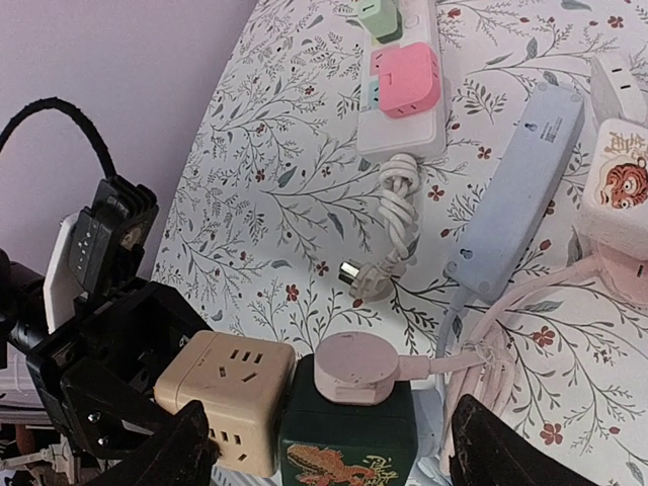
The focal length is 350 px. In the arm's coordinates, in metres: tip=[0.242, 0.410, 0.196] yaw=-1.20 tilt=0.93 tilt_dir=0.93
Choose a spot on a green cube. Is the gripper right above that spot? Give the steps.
Green cube: pixel (334, 444)
Where the gripper would land: (402, 396)
Error right in the image: about -0.016 m
Error up in the image: about -0.015 m
Image right, in the arm's axes = (cos(yaw), sin(yaw)) = (cos(-1.20), sin(-1.20)) = (0.362, -0.932)
Image up, in the arm's axes = (-sin(yaw), cos(yaw)) = (0.932, 0.362)
Move = error right * image right + error up * image up = -0.016 * (0.362, -0.932) + (-0.015) * (0.932, 0.362) = (-0.020, 0.009) m
Goal = tip + move = (0.242, 0.410) + (-0.020, 0.009) = (0.222, 0.419) m
Length of the move = sqrt((-0.020)^2 + 0.009^2) = 0.022 m
Lined up (within 0.02 m)? 0.022 >= 0.02, so no
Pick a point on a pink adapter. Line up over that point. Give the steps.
Pink adapter: pixel (408, 71)
Where the gripper would land: (402, 396)
Error right in the image: about 0.000 m
Error up in the image: about 0.238 m
Image right, in the arm's axes = (cos(yaw), sin(yaw)) = (cos(-1.20), sin(-1.20)) = (0.362, -0.932)
Image up, in the arm's axes = (-sin(yaw), cos(yaw)) = (0.932, 0.362)
Move = error right * image right + error up * image up = 0.000 * (0.362, -0.932) + 0.238 * (0.932, 0.362) = (0.222, 0.086) m
Goal = tip + move = (0.242, 0.410) + (0.222, 0.086) = (0.464, 0.496) m
Length of the move = sqrt(0.222^2 + 0.086^2) = 0.238 m
Lined up to begin with (within 0.02 m)? 0.238 >= 0.02, so no
